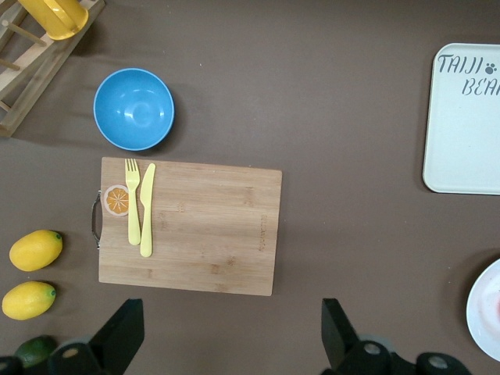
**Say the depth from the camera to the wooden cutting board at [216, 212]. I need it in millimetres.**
The range from the camera to the wooden cutting board at [216, 212] is 556 millimetres.

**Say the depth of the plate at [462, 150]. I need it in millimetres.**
The range from the camera to the plate at [462, 150] is 555 millimetres.

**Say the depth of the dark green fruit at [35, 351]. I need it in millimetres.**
The range from the camera to the dark green fruit at [35, 351] is 548 millimetres.

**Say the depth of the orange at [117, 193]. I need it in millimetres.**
The range from the camera to the orange at [117, 193] is 551 millimetres.

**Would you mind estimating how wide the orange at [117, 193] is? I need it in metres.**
The span of the orange at [117, 193] from edge to edge is 0.046 metres.

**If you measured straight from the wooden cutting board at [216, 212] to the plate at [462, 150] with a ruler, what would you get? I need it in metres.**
As the crow flies, the wooden cutting board at [216, 212] to the plate at [462, 150] is 0.471 metres.

